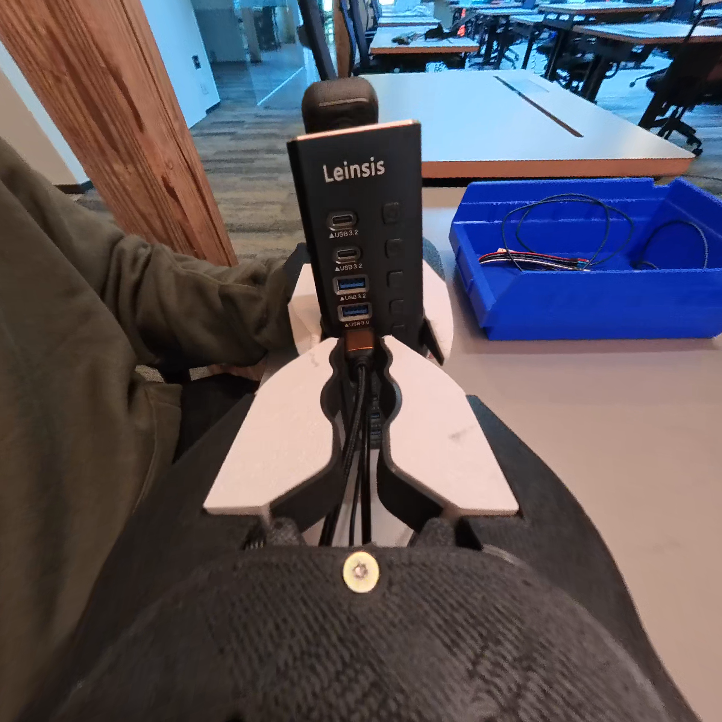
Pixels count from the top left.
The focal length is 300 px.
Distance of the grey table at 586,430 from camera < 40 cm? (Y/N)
Y.

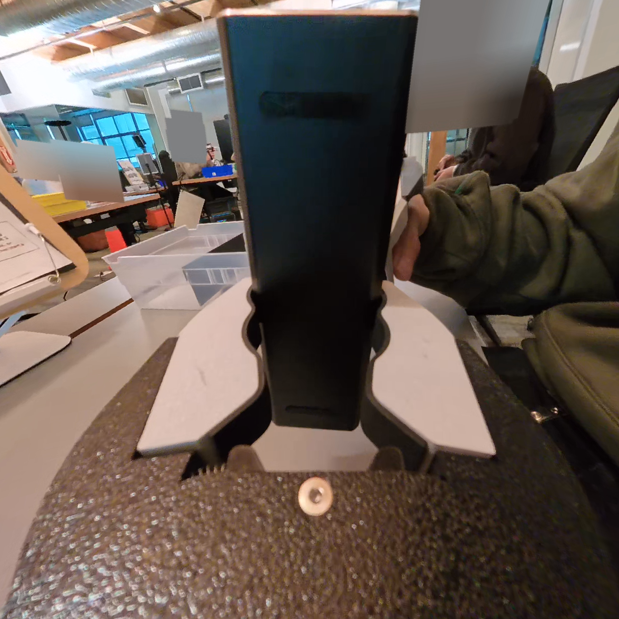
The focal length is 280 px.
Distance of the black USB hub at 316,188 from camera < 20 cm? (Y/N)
Y.

